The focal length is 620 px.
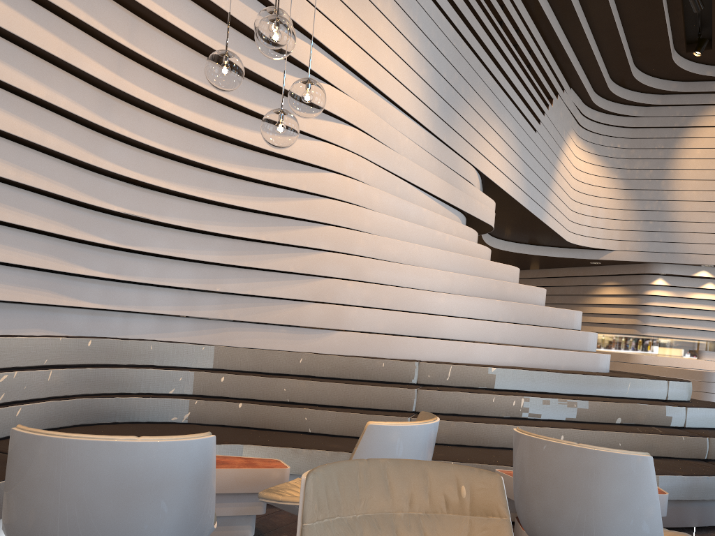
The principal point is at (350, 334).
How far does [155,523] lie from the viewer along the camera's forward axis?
1702 millimetres

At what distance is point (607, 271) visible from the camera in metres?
11.6

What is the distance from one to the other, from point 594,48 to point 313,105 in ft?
26.2

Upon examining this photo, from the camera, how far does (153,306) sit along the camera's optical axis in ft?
12.8

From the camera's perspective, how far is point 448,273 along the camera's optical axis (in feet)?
16.0

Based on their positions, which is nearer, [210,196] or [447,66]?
[210,196]

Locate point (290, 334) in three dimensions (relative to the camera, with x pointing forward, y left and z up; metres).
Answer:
(4.26, 0.42, 0.00)

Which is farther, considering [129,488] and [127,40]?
[127,40]

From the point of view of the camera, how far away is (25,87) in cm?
262

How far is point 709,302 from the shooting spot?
11.0 m

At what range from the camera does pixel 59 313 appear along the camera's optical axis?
3499mm

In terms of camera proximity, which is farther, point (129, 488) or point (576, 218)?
point (576, 218)

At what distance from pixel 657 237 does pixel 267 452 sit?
9.41 metres

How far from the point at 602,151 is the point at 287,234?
862 centimetres

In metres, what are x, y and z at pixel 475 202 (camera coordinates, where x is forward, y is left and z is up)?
(6.24, -1.26, 1.34)

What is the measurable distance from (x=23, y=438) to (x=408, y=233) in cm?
363

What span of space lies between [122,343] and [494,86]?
4.94 metres

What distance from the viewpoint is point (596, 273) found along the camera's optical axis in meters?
11.8

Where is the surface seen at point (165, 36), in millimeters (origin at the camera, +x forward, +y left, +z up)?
(3134, 943, 1517)

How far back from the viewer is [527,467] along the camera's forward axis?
238cm

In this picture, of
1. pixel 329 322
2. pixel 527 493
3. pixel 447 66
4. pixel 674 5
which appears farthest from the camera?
pixel 674 5

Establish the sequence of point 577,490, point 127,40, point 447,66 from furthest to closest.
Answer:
1. point 447,66
2. point 127,40
3. point 577,490

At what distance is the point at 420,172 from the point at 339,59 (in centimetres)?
135
